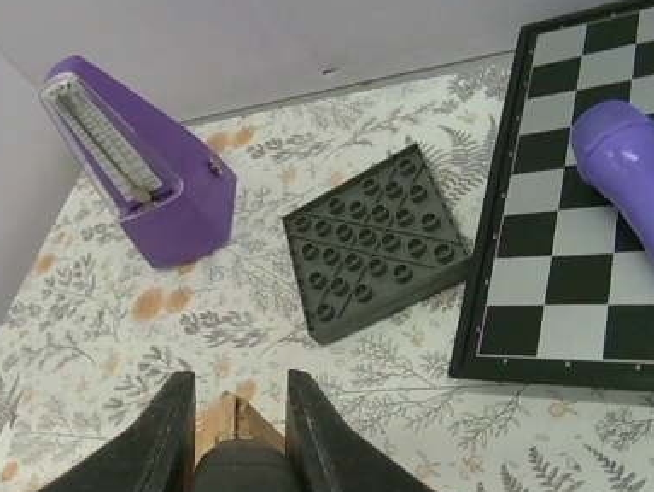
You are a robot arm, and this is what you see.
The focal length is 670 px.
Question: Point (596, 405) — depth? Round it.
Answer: 39 cm.

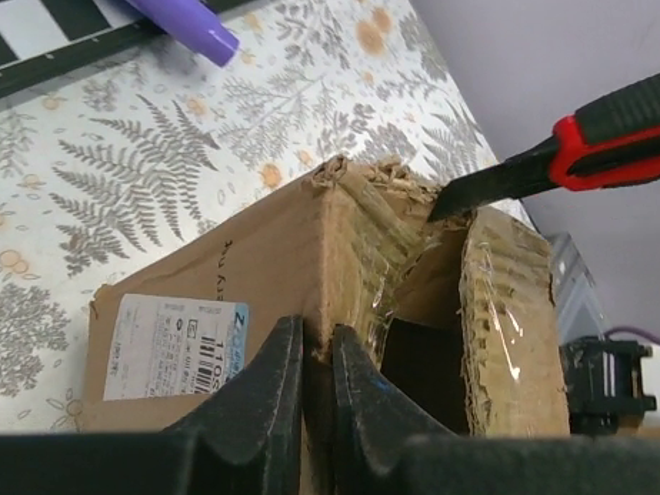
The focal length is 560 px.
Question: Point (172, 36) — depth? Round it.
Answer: 41 cm.

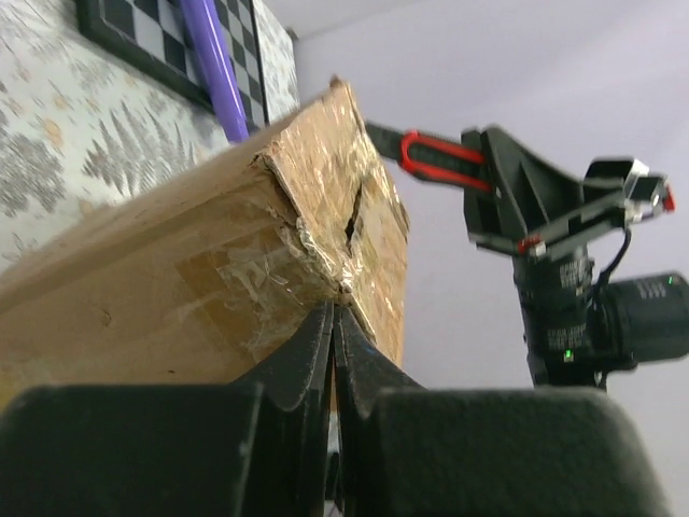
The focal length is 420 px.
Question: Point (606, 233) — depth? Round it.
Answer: 31 cm.

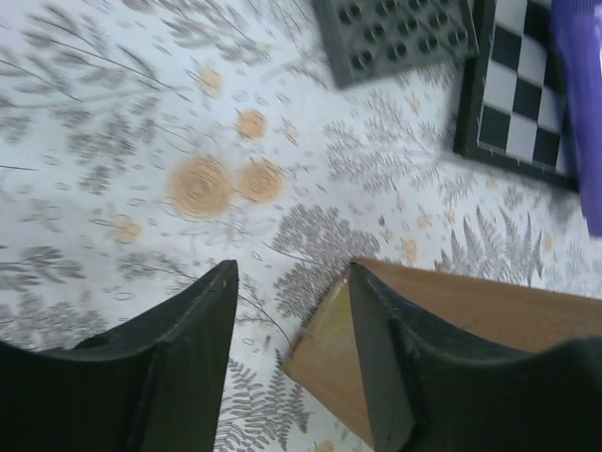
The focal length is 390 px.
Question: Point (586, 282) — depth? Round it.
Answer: 44 cm.

